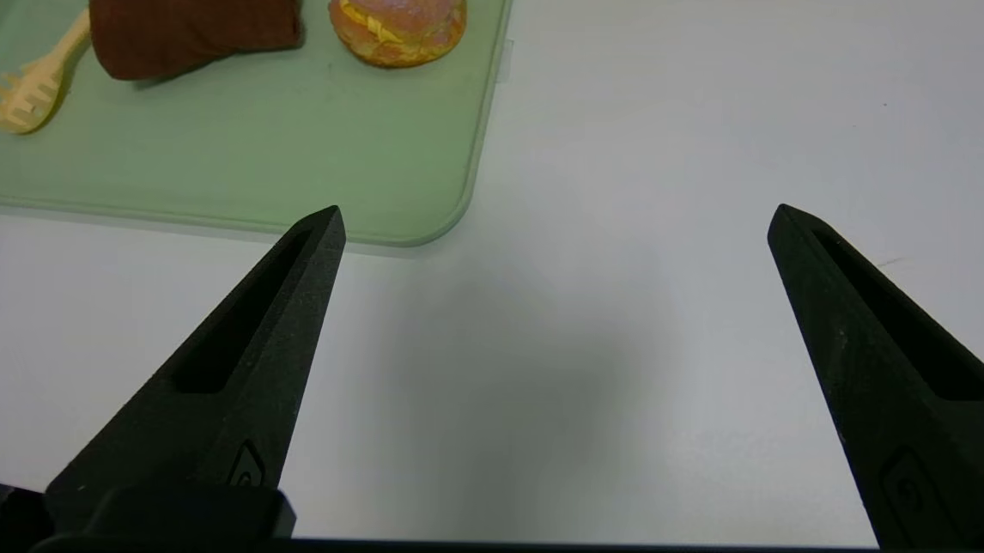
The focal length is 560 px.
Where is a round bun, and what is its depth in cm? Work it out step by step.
Pixel: (397, 9)
Edge pixels: (331, 1), (465, 1)
Size in pixels = 465 - 331 = 134 px
Physical size ≈ 7.4 cm
Depth = focal length * physical size / size in pixels = 560 * 7.4 / 134 = 30.9 cm
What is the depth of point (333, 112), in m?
0.32
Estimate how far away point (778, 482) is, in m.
0.22
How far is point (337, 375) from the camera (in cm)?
26.5
